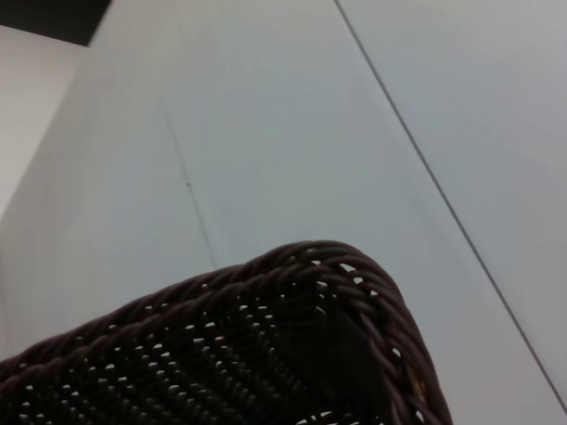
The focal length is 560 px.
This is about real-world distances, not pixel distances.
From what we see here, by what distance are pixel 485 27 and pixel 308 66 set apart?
0.711 ft

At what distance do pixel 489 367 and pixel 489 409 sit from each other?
35 mm

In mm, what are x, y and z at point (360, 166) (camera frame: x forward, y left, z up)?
(599, -82, 49)

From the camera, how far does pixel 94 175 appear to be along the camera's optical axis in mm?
1005

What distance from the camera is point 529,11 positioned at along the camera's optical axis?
496 millimetres

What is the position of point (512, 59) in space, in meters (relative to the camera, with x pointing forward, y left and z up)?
(0.499, -0.202, 0.135)

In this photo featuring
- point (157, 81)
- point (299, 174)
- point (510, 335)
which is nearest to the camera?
point (510, 335)

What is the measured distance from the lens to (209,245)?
2.475 feet

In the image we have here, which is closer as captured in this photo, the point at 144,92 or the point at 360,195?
the point at 360,195

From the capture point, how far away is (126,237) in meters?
0.90

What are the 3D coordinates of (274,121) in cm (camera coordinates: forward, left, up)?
(70.1, 1.2, 11.4)

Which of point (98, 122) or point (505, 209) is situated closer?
point (505, 209)

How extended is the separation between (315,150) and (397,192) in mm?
126

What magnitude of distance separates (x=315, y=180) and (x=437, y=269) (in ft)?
0.60

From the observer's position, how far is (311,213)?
638 millimetres

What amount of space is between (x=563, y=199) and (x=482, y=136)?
0.301 ft

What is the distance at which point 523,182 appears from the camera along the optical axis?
1.564 feet

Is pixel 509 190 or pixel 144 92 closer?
pixel 509 190

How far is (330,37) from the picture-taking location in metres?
0.65

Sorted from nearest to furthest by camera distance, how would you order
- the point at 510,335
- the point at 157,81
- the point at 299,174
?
1. the point at 510,335
2. the point at 299,174
3. the point at 157,81

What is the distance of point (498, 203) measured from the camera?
48.9 cm

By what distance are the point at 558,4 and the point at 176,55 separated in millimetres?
567

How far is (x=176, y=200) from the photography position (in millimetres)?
820
